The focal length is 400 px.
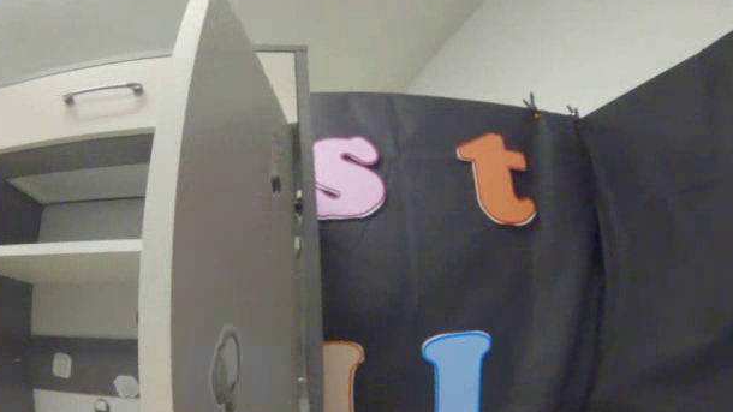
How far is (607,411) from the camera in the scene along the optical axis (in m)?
0.543

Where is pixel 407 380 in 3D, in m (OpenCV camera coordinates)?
(0.084, 0.340, 0.610)

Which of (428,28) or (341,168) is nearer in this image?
(341,168)

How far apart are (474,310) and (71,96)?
2.469ft

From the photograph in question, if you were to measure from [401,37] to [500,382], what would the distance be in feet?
5.995

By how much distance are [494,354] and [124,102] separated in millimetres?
738

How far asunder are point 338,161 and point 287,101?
15.73 inches

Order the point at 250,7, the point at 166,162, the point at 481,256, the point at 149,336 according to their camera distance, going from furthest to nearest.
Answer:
1. the point at 250,7
2. the point at 481,256
3. the point at 166,162
4. the point at 149,336

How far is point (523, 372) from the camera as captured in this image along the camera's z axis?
23.99 inches

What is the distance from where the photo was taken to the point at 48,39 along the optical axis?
3.806 feet

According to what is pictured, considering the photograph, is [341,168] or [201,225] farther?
[341,168]

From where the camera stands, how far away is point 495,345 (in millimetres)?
637

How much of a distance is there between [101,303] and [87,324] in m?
0.054

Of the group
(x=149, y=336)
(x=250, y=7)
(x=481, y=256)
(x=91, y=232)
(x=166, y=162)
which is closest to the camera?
(x=149, y=336)

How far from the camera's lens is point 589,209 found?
2.496 ft

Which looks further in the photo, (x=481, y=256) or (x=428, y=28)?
(x=428, y=28)

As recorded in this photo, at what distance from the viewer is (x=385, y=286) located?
0.694 meters

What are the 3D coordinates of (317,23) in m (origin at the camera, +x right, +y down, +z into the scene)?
(-0.180, -1.019, 1.676)

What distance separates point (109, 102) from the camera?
39.6cm

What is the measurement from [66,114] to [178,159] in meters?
0.388

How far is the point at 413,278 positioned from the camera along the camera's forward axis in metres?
0.705

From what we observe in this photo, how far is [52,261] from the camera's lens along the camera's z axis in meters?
0.353

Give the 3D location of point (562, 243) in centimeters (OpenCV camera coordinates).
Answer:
(40.5, 6.3, 71.7)
